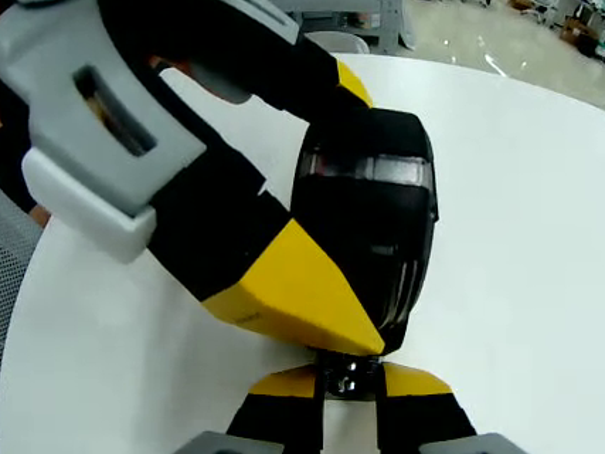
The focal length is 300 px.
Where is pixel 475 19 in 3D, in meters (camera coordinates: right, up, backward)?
(1.862, 2.426, -2.403)

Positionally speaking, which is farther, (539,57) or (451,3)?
(451,3)

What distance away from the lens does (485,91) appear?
237 millimetres

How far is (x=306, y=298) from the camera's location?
62 mm

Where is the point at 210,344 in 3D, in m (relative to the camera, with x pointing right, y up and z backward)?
(-0.048, -0.058, -0.139)

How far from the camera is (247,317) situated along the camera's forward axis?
6.3 centimetres

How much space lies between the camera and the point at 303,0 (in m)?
0.604

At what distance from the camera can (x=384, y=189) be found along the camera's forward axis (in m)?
0.076

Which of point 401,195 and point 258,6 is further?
point 258,6

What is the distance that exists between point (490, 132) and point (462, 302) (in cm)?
15.3

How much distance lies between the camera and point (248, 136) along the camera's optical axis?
0.222 metres

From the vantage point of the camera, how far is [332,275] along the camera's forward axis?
0.067 m

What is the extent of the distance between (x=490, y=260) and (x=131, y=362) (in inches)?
8.30

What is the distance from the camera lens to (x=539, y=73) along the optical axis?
1.722 m

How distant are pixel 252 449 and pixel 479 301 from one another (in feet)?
0.426

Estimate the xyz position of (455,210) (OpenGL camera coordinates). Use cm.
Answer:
(9.2, 1.0, -16.4)

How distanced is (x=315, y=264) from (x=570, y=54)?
4.208 metres

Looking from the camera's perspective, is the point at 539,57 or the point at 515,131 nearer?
the point at 515,131

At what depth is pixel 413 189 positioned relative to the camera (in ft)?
0.245

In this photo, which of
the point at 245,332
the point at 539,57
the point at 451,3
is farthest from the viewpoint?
the point at 451,3

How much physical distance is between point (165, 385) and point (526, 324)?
0.630 ft

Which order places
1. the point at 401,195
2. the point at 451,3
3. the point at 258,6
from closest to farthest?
the point at 401,195
the point at 258,6
the point at 451,3

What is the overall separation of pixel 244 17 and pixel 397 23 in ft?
2.283
